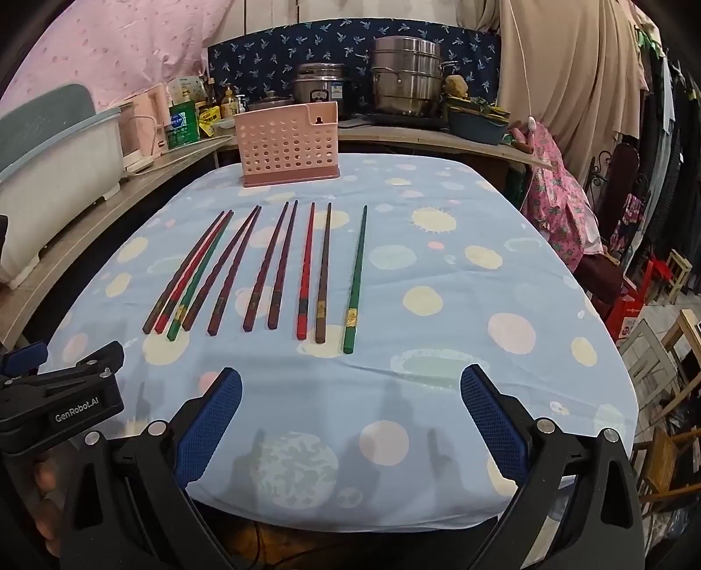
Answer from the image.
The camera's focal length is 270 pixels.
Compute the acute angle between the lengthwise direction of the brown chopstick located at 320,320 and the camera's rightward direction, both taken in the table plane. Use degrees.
88
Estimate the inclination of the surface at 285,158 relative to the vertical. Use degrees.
1
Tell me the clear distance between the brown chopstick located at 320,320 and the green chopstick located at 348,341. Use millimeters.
14
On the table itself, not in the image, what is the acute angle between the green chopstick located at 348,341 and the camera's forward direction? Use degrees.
6
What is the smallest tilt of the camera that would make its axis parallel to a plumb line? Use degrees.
49
